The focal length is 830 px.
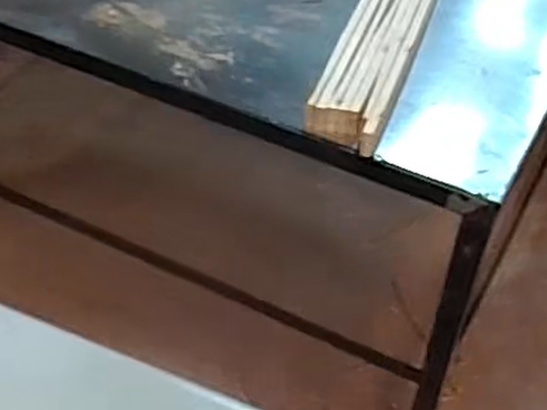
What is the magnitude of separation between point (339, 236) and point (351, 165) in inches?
30.88

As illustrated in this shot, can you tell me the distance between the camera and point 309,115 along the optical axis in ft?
3.686

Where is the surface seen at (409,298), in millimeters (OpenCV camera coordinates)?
(304, 209, 1841)

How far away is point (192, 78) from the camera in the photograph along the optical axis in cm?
119.8

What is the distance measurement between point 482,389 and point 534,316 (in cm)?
19.7

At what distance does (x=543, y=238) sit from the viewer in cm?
192.1

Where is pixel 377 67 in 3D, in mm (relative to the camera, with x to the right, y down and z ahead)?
(148, -194, 1165)

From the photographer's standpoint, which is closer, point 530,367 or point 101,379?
point 101,379

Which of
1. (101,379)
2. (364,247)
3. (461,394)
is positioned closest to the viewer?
(101,379)

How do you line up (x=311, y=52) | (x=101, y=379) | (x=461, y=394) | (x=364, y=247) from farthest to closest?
1. (x=364, y=247)
2. (x=461, y=394)
3. (x=311, y=52)
4. (x=101, y=379)

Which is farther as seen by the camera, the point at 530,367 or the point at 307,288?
the point at 307,288

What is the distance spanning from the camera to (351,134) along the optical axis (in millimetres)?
1098

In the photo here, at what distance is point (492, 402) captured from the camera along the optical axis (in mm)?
1573

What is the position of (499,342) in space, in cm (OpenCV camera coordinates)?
(44.4, 26.9, 160.8)

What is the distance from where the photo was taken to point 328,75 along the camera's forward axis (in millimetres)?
1146

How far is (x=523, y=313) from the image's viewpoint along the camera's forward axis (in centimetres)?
165.4

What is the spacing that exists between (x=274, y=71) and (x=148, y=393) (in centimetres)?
73.8

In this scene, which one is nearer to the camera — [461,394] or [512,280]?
[461,394]

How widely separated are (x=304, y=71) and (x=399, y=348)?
0.819 meters

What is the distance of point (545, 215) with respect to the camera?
2.003 meters

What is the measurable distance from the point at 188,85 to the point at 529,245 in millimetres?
1040

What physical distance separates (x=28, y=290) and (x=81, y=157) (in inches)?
12.81

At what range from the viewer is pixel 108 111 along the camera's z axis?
1.919 meters
